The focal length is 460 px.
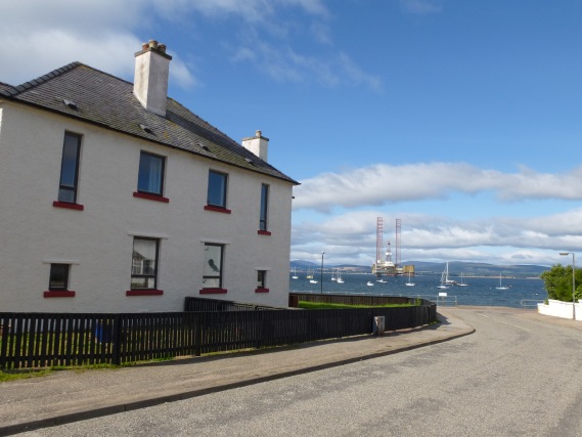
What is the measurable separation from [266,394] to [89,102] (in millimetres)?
12833

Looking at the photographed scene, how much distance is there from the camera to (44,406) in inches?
294

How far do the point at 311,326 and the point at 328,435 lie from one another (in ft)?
29.2

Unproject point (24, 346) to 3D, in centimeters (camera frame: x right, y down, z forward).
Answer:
(-557, 267, 974)

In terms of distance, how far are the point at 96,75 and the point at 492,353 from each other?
19.2m

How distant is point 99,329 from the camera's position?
34.6ft

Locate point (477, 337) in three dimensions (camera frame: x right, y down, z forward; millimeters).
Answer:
(8579, 5471, 21339)

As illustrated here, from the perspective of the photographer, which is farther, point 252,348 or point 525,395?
point 252,348

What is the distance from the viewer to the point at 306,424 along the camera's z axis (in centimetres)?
742

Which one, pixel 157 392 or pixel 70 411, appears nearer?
pixel 70 411

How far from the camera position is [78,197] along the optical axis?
1533 cm

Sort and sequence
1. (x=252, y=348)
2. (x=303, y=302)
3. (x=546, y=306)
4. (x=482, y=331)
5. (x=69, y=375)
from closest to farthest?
(x=69, y=375) → (x=252, y=348) → (x=482, y=331) → (x=303, y=302) → (x=546, y=306)

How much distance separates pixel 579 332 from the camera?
2625 centimetres

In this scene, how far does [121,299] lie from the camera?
645 inches

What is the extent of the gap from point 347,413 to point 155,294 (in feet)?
37.0

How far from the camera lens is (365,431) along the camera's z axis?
7.19 metres

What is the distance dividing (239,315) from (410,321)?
12020 millimetres

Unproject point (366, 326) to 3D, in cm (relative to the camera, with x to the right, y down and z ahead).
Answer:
(308, 442, 1888)

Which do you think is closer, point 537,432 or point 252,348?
point 537,432

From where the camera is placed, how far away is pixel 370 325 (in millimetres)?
19115

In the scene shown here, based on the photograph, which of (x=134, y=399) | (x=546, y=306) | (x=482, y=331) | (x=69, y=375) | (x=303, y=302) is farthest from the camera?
(x=546, y=306)

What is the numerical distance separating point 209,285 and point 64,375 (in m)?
10.6

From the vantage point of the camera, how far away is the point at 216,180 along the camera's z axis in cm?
2064
